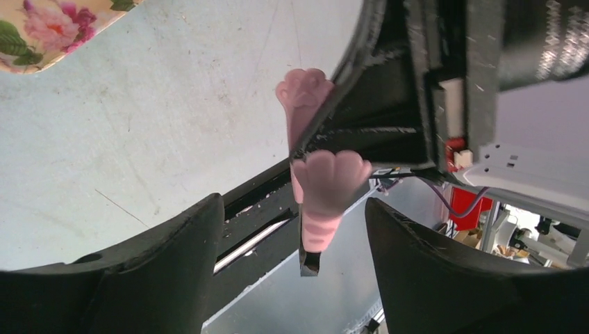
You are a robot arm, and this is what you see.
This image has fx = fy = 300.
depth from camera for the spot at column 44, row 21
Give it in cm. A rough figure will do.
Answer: approximately 21 cm
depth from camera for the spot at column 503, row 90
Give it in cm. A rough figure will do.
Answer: approximately 13 cm
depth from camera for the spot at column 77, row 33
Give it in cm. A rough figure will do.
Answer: approximately 22 cm
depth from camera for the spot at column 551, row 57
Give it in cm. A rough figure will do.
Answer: approximately 11 cm
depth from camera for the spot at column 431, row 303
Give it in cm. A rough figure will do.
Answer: approximately 8 cm
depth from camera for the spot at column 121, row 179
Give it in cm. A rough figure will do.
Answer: approximately 28 cm
